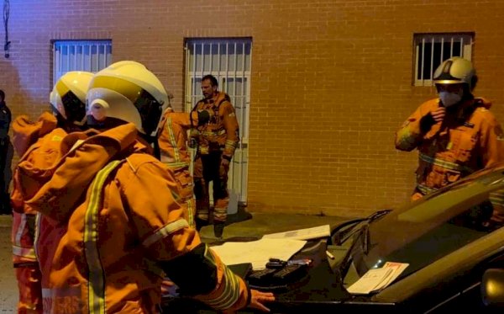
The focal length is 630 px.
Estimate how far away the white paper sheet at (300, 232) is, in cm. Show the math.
Endpoints: (262, 238), (330, 227)
Real size ~ 36.3 cm
Size in pixels = sqrt((330 - 262)**2 + (238 - 227)**2) = 69 px
Depth = focal length * real size / size in pixels = 630 * 36.3 / 69 = 331.4 cm
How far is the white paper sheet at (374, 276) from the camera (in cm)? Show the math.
Endpoints: (346, 289), (409, 264)
Real size ~ 25.3 cm
Size in pixels = sqrt((409 - 346)**2 + (289 - 264)**2) = 68 px
Depth = focal length * real size / size in pixels = 630 * 25.3 / 68 = 234.4 cm
